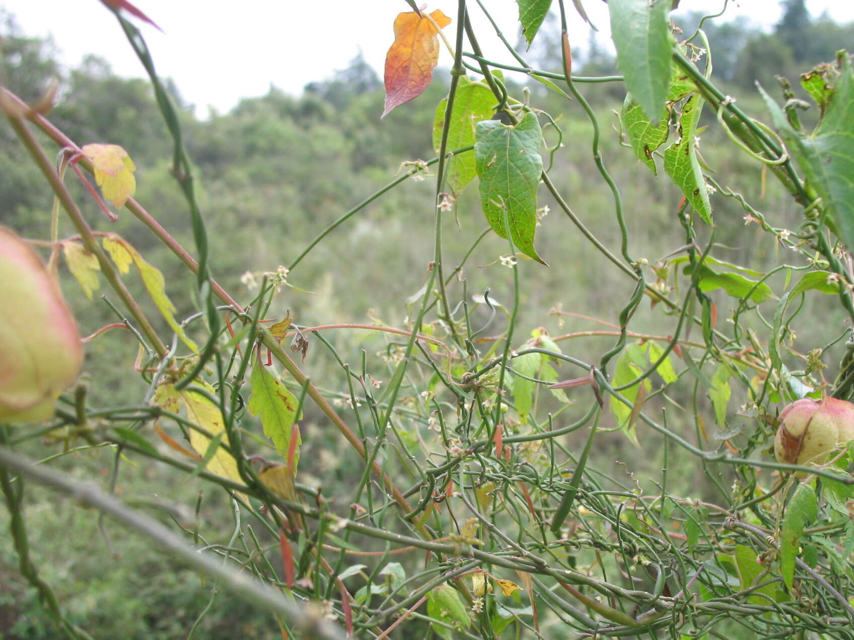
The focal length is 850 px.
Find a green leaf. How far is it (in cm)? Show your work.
Pixel: (841, 158)
Edges: (843, 61), (853, 252)
Span in pixels = sqrt((853 - 843)**2 + (252 - 61)**2) = 191 px
True span ~ 5.0 cm
Distance from the camera = focal length * true span / span in pixels = 850 * 5.0 / 191 = 22.3 cm
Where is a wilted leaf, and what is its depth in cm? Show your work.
Pixel: (510, 178)
Edges: (503, 124), (517, 248)
Span in pixels = sqrt((517 - 503)**2 + (248 - 124)**2) = 125 px
True span ~ 4.2 cm
Distance from the camera = focal length * true span / span in pixels = 850 * 4.2 / 125 = 28.6 cm
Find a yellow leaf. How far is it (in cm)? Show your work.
Pixel: (149, 282)
Edges: (111, 234), (198, 350)
Span in pixels = sqrt((198 - 111)**2 + (350 - 234)**2) = 145 px
True span ~ 4.4 cm
Distance from the camera = focal length * true span / span in pixels = 850 * 4.4 / 145 = 25.8 cm
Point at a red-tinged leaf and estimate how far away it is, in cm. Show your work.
Pixel: (412, 57)
Edges: (381, 117), (426, 14)
Span in pixels = sqrt((426 - 381)**2 + (117 - 14)**2) = 112 px
True span ~ 4.2 cm
Distance from the camera = focal length * true span / span in pixels = 850 * 4.2 / 112 = 31.9 cm
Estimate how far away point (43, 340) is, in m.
0.19
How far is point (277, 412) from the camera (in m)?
0.30
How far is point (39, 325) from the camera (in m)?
0.19
